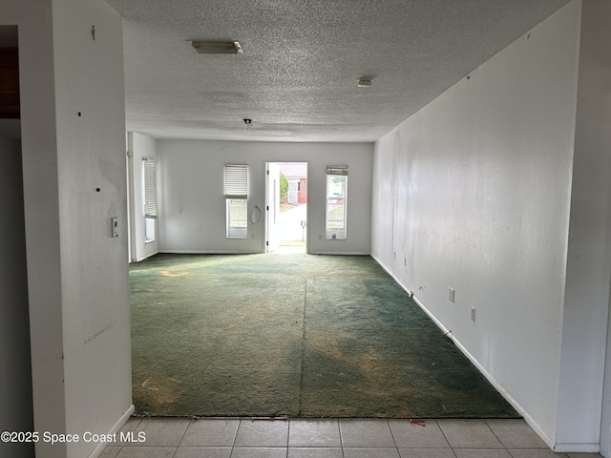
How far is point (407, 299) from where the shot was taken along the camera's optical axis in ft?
17.0

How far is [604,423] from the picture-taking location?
2131mm

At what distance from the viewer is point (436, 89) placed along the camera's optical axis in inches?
154

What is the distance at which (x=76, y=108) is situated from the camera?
192 cm

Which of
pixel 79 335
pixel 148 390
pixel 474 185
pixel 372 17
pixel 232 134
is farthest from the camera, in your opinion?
pixel 232 134

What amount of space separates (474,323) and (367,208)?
5.41 metres

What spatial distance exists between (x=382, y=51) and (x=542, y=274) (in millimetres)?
1714

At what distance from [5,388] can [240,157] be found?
269 inches

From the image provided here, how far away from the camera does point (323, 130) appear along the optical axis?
6574mm

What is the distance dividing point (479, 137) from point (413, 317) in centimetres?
203

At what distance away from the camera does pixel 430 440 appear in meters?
2.26

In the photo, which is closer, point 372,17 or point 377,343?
point 372,17

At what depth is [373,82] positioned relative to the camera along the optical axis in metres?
3.67

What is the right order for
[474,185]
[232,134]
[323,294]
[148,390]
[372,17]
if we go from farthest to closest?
1. [232,134]
2. [323,294]
3. [474,185]
4. [148,390]
5. [372,17]

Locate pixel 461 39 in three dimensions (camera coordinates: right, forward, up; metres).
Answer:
(0.96, 2.62, 1.17)

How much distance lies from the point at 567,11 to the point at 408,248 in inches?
144

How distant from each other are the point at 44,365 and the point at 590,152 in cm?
267

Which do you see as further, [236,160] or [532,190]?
[236,160]

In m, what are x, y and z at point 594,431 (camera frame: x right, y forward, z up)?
(1.46, 2.15, -1.03)

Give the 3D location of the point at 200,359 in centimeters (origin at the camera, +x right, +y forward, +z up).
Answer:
(-81, 327, -100)

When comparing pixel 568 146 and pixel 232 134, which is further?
pixel 232 134

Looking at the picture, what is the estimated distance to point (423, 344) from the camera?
3.63 meters

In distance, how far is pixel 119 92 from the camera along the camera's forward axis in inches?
93.3
